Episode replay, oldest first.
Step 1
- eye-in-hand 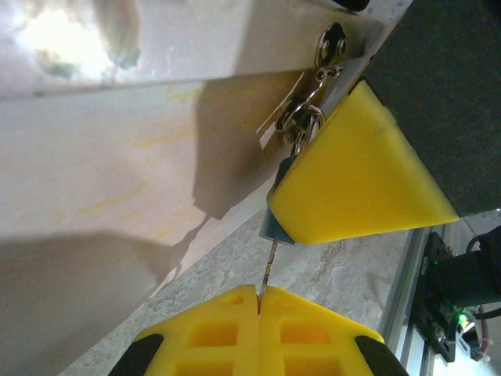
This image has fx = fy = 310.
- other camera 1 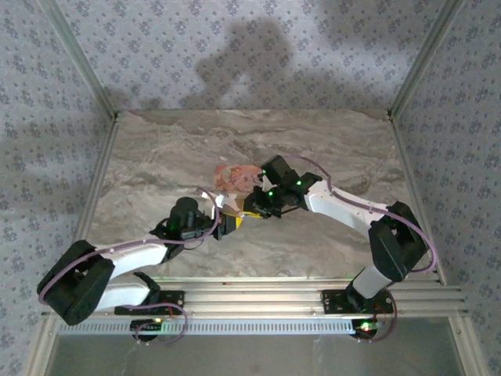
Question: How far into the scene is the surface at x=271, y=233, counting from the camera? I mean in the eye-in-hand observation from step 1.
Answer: 8.7 centimetres

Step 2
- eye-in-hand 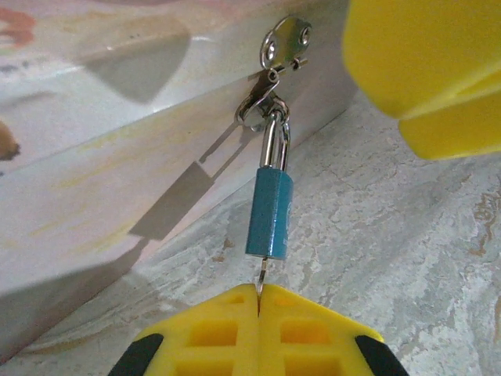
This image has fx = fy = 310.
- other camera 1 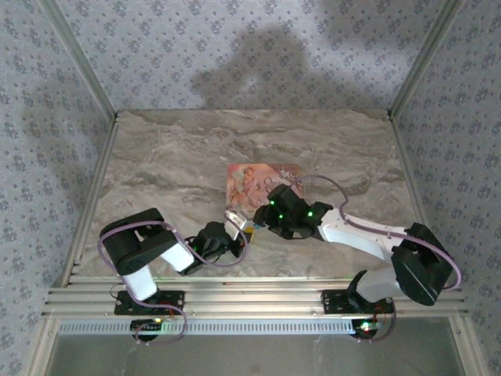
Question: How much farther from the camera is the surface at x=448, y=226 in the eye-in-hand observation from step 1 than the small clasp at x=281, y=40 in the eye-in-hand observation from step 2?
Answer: 48.0 centimetres

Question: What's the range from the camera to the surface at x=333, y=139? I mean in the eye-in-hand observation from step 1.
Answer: 6.7 centimetres

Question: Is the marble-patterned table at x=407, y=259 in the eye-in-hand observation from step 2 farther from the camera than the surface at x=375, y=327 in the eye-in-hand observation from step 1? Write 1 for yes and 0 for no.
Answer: 0

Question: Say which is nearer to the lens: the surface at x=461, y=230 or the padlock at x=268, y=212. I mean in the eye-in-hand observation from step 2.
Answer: the padlock at x=268, y=212

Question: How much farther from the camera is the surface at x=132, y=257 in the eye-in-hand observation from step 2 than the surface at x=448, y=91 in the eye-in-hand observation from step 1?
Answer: 4.9 centimetres

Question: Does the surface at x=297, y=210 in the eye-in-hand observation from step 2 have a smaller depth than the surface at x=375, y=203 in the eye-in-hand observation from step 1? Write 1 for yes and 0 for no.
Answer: 0

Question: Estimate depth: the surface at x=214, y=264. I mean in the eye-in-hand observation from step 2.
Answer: 12.1 centimetres

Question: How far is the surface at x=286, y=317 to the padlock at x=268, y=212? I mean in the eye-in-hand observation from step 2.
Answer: 2.8 centimetres

